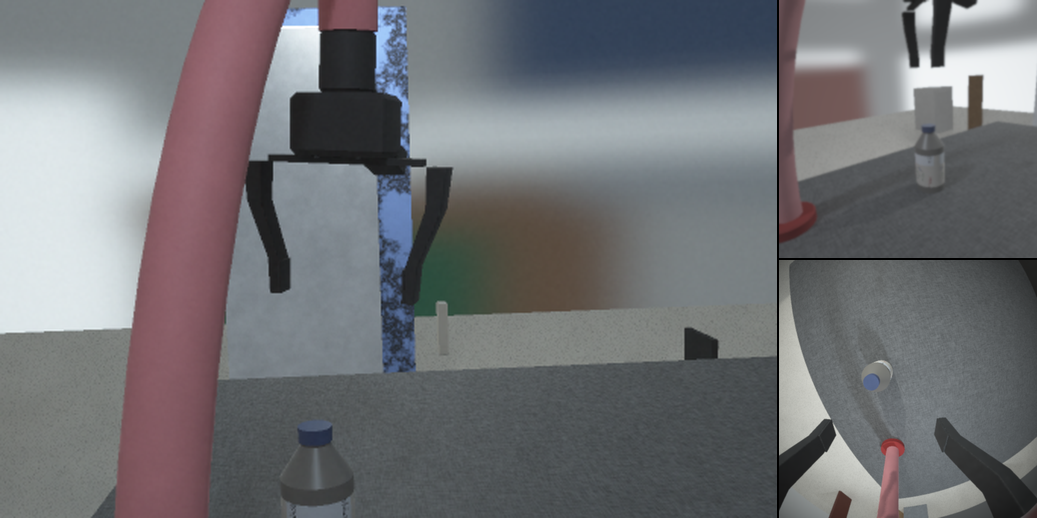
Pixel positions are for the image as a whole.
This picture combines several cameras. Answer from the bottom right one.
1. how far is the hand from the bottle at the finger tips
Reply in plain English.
Around 14.9cm, I'd say.
